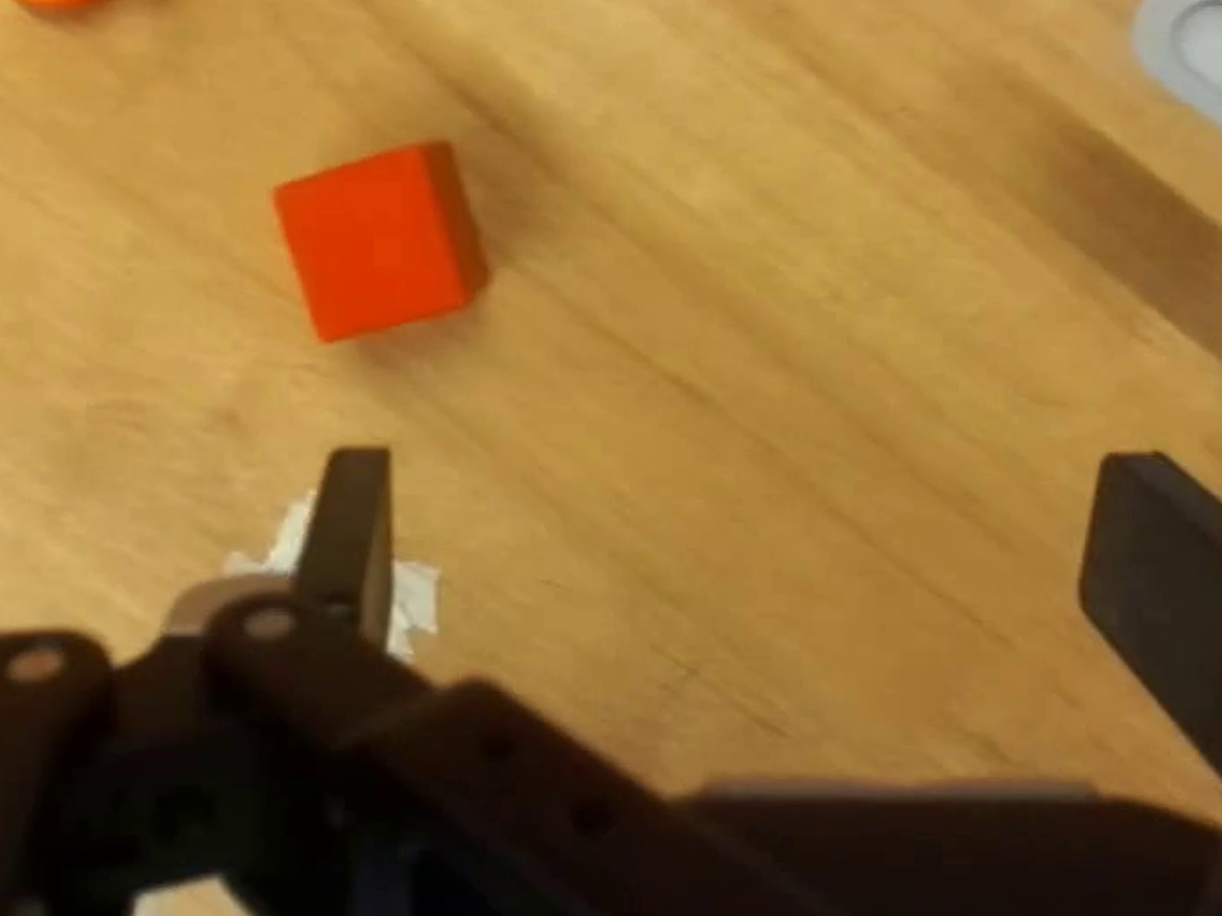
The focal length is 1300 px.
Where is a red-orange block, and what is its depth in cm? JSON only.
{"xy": [376, 242], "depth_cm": 25.3}
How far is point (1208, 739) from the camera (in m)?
0.13
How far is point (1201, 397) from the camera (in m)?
0.26
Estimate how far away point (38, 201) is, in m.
0.29
